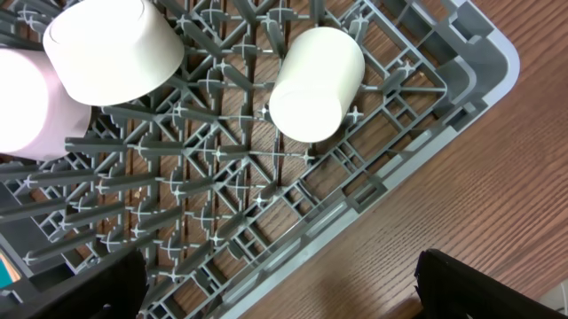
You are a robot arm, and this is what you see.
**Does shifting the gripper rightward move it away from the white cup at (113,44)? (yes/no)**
yes

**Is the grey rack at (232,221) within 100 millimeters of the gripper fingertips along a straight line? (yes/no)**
no

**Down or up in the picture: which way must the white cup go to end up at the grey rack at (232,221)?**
down

